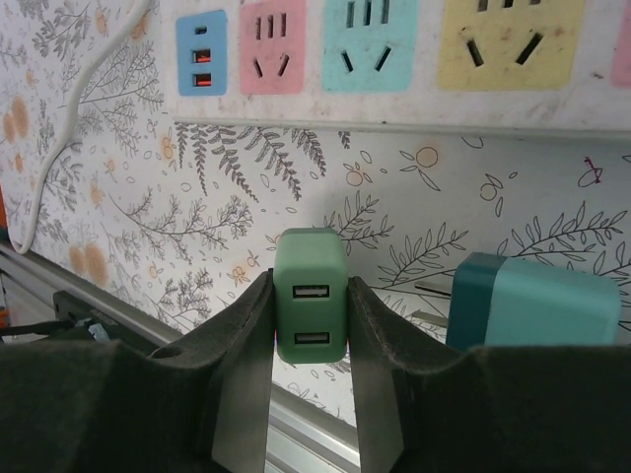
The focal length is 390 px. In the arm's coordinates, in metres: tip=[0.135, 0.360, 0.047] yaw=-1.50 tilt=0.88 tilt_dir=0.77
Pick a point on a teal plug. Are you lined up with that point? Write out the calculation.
Teal plug: pixel (310, 265)
Where the gripper would land if lowered vertically: (363, 262)
Error right in the image ≈ 0.011 m (as if seen from straight overhead; perspective puts the point's pixel left of the landing spot)
Error up in the image ≈ 0.014 m
Image right, in the arm's axes = (cos(yaw), sin(yaw)) = (cos(-1.50), sin(-1.50)) = (0.071, -0.997)
Image up, in the arm's axes = (-sin(yaw), cos(yaw)) = (0.997, 0.071)
Move = error right · image right + error up · image up = 0.011 · (0.071, -0.997) + 0.014 · (0.997, 0.071) = (0.015, -0.010) m
New position = tip + move = (0.135, 0.360) + (0.015, -0.010) = (0.150, 0.350) m
Length of the move = √(0.015² + (-0.010)²) = 0.018 m
Lined up (within 0.02 m)? 0.018 < 0.02, so yes
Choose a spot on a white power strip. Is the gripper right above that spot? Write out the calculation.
White power strip: pixel (533, 66)
Where the gripper would land if lowered vertically: (363, 262)
Error right in the image ≈ 0.066 m
Error up in the image ≈ 0.072 m
Image right, in the arm's axes = (cos(yaw), sin(yaw)) = (cos(-1.50), sin(-1.50)) = (0.071, -0.997)
Image up, in the arm's axes = (-sin(yaw), cos(yaw)) = (0.997, 0.071)
Move = error right · image right + error up · image up = 0.066 · (0.071, -0.997) + 0.072 · (0.997, 0.071) = (0.076, -0.061) m
New position = tip + move = (0.135, 0.360) + (0.076, -0.061) = (0.211, 0.299) m
Length of the move = √(0.076² + (-0.061)²) = 0.097 m
Lined up (within 0.02 m)? 0.097 ≥ 0.02, so no
